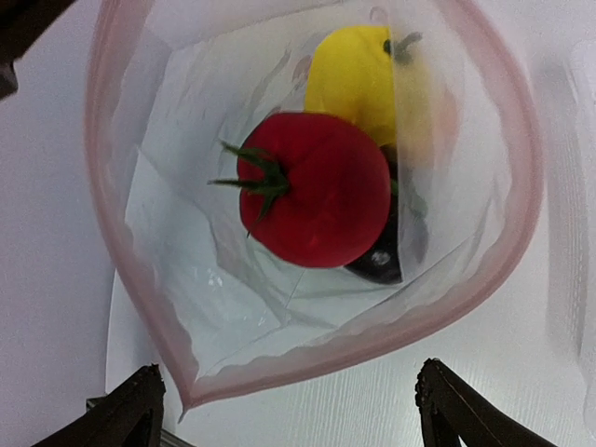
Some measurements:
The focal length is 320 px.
* **the zip-top bag @ <214, 316> distance from viewpoint:** 40.6 centimetres
* **camera-to-point at <399, 301> distance:** 30.8 centimetres
* **further back: the point at <47, 171> or the point at <291, 401>:** The point at <47, 171>
* **the point at <39, 180> observed depth:** 39.7 centimetres
* **the point at <425, 264> depth from viewpoint:** 30.2 centimetres
* **viewer distance to the point at <431, 293>:** 29.7 centimetres
* **sensor-to-point at <191, 409> distance:** 39.4 centimetres
* **Euclidean distance the zip-top bag @ <214, 316> to the point at <291, 401>:** 15.0 centimetres
